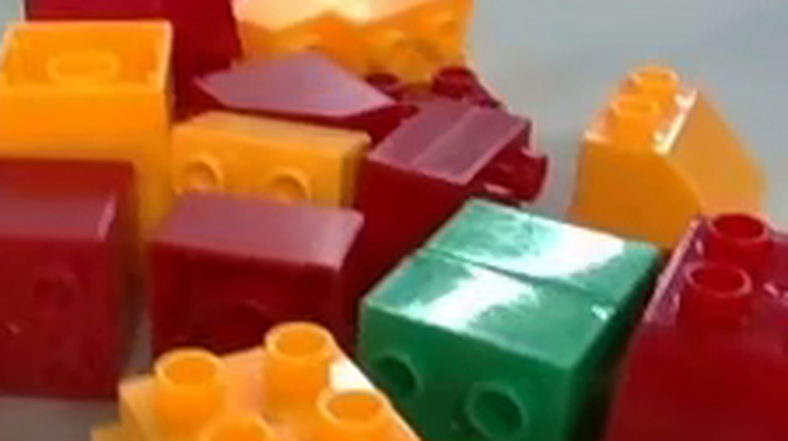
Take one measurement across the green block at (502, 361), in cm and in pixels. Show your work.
Actual size ~ 3.4 cm
Endpoints: (363, 310), (603, 398)
Size in pixels = sqrt((603 - 363)**2 + (398 - 310)**2) = 256 px
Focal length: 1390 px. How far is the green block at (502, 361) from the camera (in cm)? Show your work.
Depth = focal length * actual size / size in pixels = 1390 * 3.4 / 256 = 18.5 cm
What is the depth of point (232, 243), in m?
0.20
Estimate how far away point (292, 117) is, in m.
0.24
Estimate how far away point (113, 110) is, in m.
0.22
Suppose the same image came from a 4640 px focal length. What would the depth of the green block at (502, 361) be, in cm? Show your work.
Depth = focal length * actual size / size in pixels = 4640 * 3.4 / 256 = 61.6 cm
